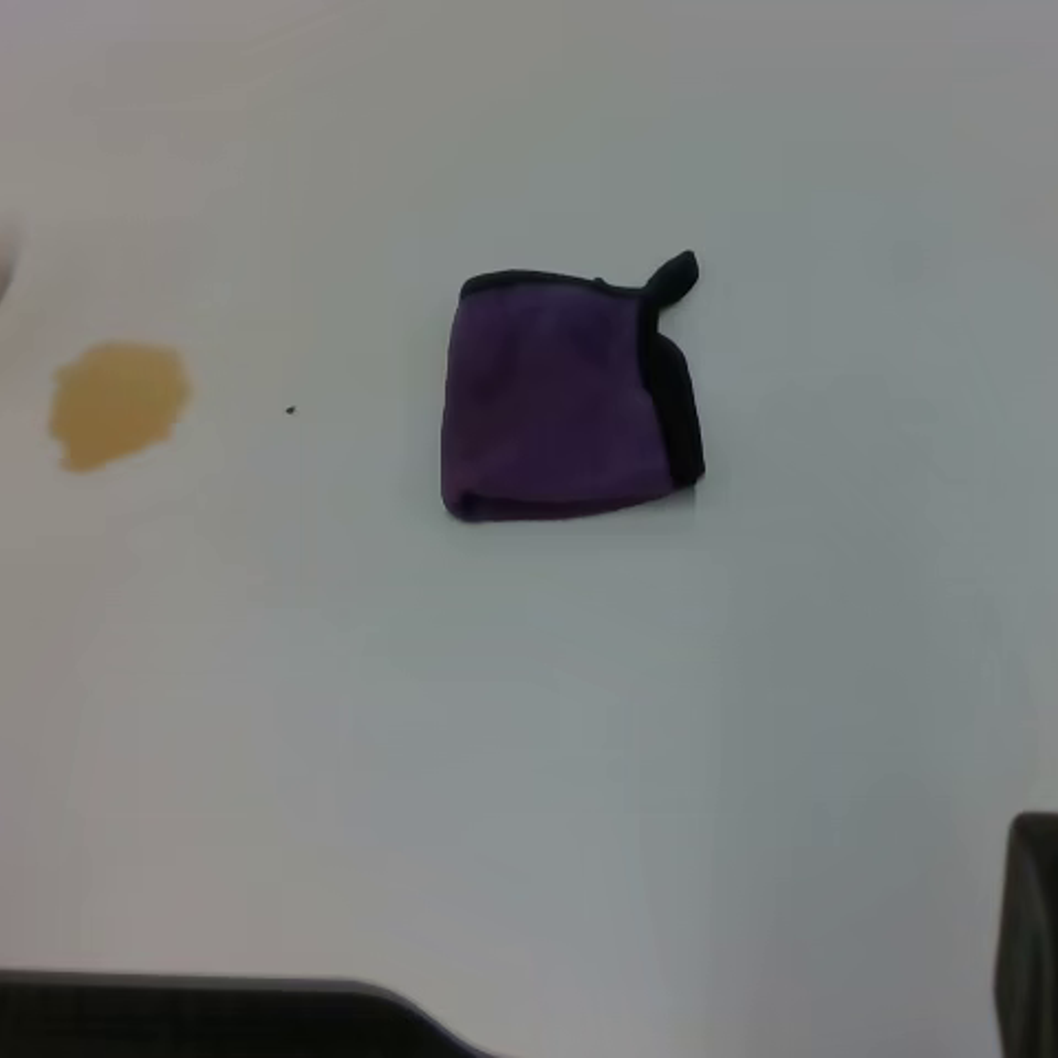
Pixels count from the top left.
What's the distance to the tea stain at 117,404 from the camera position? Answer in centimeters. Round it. 59
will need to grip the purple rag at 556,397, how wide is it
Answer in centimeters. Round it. 11
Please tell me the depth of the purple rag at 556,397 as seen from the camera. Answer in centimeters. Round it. 58
